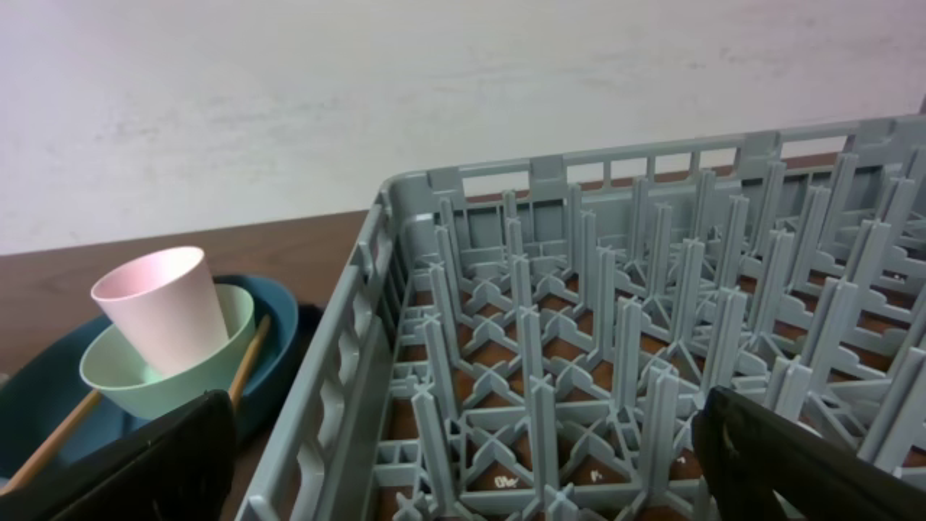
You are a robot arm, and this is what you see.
If this image were split down the middle into two tiles, which tile would hold the cup, left or right?
Left
If the gripper slid straight sideways into the cup, which side of the cup, as the camera sees it, would not take the hit, left or right?
Left
